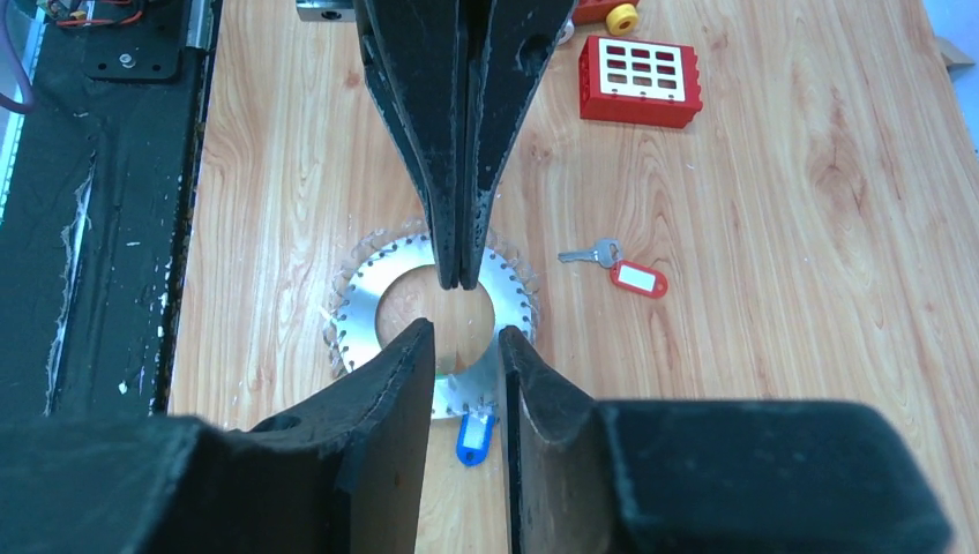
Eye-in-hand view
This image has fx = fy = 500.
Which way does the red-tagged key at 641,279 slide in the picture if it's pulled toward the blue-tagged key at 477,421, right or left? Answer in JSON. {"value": "left"}
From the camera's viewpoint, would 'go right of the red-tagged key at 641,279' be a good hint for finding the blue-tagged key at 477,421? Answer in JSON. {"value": "no"}
